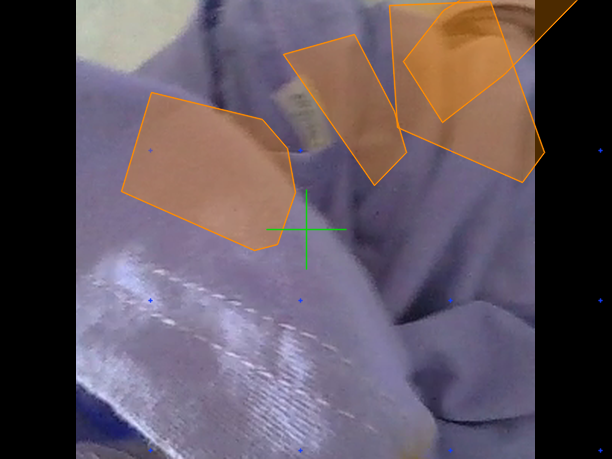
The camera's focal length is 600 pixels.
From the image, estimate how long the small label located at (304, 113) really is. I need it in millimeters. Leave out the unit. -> 33
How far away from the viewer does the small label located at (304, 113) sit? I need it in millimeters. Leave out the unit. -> 260
